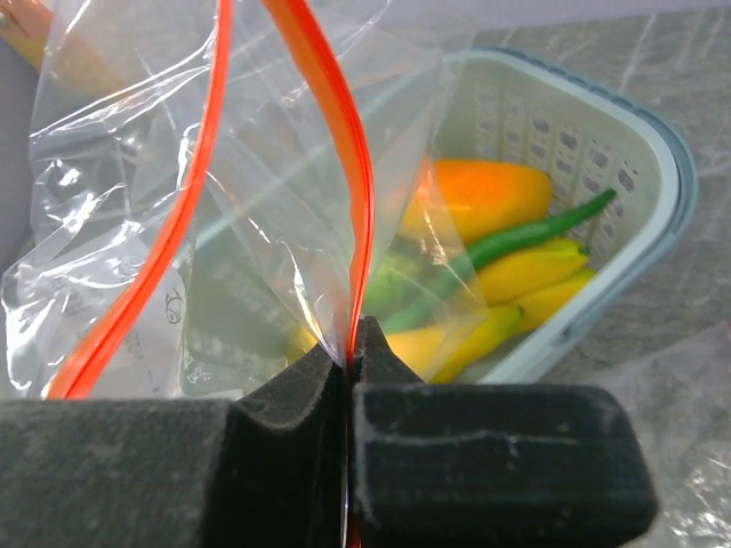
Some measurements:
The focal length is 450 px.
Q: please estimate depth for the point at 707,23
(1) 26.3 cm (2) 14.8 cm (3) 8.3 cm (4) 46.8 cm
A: 4
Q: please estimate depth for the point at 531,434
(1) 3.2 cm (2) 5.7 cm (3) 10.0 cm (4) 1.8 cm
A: 1
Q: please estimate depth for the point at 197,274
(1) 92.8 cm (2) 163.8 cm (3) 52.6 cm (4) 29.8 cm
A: 4
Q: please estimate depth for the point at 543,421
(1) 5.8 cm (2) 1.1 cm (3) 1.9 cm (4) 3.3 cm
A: 4
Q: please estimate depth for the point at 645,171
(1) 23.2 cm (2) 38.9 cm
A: 1
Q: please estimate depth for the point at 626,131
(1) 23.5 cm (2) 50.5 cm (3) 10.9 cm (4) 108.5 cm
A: 1
